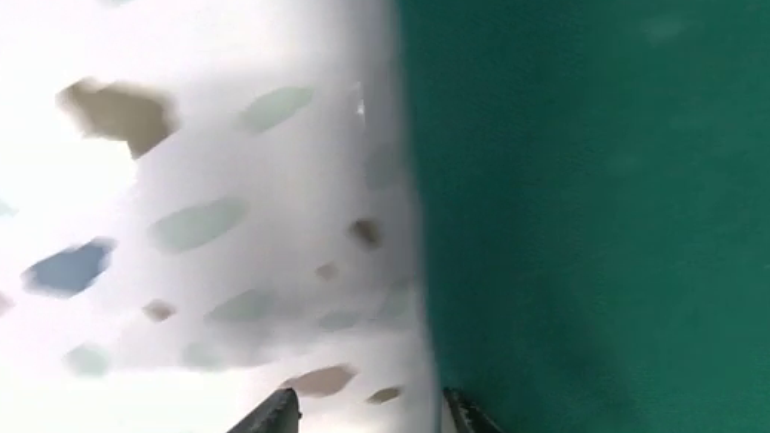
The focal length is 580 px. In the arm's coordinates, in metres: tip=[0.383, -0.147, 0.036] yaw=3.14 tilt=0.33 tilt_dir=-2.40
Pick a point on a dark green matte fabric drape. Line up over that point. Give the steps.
Dark green matte fabric drape: at (638, 110)
Spot straight below the gripper: (355, 343)
Error right in the image ≈ 0.067 m
Error up in the image ≈ 0.065 m
Image right, in the arm's axes = (cos(yaw), sin(yaw)) = (cos(3.14), sin(3.14)) = (-1.000, 0.002)
Image up, in the arm's axes = (-sin(yaw), cos(yaw)) = (-0.002, -1.000)
Move = error right * image right + error up * image up = 0.067 * (-1.000, 0.002) + 0.065 * (-0.002, -1.000) = (-0.067, -0.065) m
New position = tip + move = (0.383, -0.147) + (-0.067, -0.065) = (0.316, -0.212) m
Distance to move = sqrt((-0.067)^2 + (-0.065)^2) = 0.093 m
Lined up before moving (within 0.02 m)? 0.093 >= 0.02, so no
